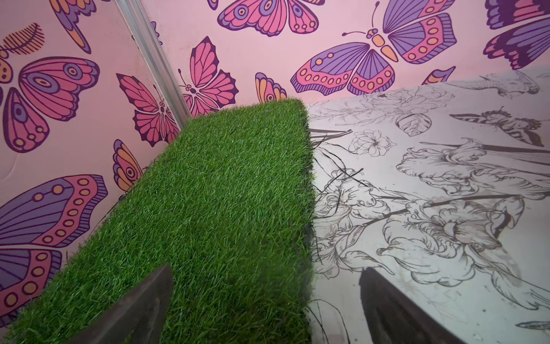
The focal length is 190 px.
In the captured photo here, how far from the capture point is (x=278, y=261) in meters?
0.18

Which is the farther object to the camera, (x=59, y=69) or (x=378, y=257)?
(x=59, y=69)

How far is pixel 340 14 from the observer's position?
0.36 metres

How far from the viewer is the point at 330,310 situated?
0.15 meters

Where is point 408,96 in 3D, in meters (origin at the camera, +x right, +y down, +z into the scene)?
(0.267, -0.126, 0.358)

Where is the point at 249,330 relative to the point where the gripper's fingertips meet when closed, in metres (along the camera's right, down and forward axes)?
(-0.012, 0.063, 0.049)

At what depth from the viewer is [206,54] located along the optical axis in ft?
1.44

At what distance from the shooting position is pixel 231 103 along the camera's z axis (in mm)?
497

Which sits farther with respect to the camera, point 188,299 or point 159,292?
point 188,299

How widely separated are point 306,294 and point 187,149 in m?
0.31

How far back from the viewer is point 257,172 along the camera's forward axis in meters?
0.28

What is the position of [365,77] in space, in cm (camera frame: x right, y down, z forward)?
(21.6, -18.5, 41.5)

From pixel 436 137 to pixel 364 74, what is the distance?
0.21 metres

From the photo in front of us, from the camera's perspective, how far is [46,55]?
0.864 feet

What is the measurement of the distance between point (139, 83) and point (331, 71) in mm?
422

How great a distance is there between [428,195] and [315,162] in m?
0.13

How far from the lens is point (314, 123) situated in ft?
1.19

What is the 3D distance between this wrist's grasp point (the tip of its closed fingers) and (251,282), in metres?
0.09

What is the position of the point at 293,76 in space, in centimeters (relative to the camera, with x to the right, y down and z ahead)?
(6.3, -19.7, 43.8)

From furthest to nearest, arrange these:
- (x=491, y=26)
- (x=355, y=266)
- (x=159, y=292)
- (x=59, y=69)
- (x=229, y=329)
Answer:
(x=491, y=26) → (x=59, y=69) → (x=355, y=266) → (x=229, y=329) → (x=159, y=292)

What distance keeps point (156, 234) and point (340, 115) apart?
347 millimetres

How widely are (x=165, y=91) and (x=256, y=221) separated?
431 millimetres

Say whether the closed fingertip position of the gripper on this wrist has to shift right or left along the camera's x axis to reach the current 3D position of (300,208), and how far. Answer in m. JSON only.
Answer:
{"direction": "right", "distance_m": 0.039}

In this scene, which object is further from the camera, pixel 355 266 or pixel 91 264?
pixel 91 264

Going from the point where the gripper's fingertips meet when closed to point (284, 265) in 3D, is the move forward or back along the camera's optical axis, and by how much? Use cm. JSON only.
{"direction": "forward", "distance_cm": 7.8}

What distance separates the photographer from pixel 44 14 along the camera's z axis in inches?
10.38

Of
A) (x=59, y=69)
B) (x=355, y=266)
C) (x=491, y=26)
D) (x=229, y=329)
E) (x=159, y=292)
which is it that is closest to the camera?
(x=159, y=292)
